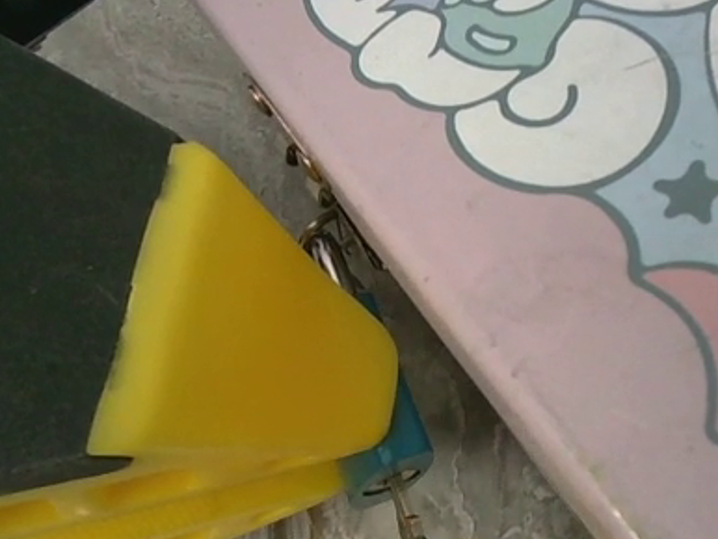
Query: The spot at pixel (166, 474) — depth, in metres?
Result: The depth is 0.079m.
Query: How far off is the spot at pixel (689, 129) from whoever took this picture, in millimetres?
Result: Its depth is about 62mm.
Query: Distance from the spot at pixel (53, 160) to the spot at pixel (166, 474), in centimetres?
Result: Estimated: 3.4cm.
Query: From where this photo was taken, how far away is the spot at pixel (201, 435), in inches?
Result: About 2.7in.
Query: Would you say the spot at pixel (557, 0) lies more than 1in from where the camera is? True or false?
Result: true
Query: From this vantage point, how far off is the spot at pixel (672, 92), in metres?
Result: Approximately 0.064m.
